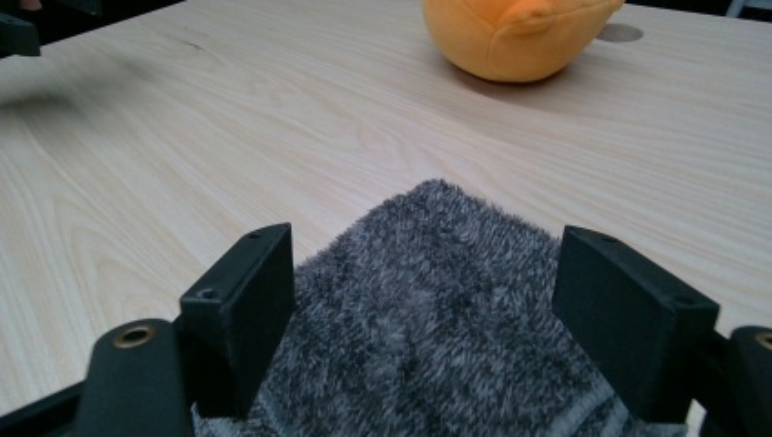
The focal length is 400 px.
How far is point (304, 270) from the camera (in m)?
0.183
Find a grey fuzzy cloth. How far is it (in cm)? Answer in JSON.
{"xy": [430, 350], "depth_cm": 14.5}
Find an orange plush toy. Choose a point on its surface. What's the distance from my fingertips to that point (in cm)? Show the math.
Where the fingertips would meet: at (416, 241), depth ≈ 11.2 cm
Orange plush toy: at (510, 40), depth ≈ 26.0 cm
Forward = object depth − fingertip depth = 26.0 − 11.2 = 14.8 cm
Right of the fingertips ≈ 7.4 cm
Down from the fingertips ≈ -12.4 cm
Straight-line distance = √(forward² + right² + down²) = √(14.8² + 7.4² + (-12.4)²) = 20.7 cm
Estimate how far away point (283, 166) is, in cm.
26.9
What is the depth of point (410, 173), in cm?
25.1
